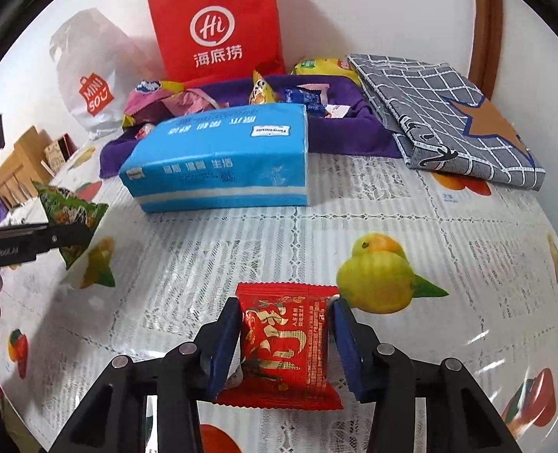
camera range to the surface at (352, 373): 7 centimetres
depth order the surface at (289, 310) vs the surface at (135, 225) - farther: the surface at (135, 225)
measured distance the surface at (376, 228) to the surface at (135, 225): 21 centimetres
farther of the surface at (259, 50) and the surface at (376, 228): the surface at (259, 50)
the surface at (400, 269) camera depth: 14 centimetres
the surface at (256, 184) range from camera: 17 centimetres
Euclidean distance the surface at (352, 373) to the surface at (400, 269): 10 centimetres
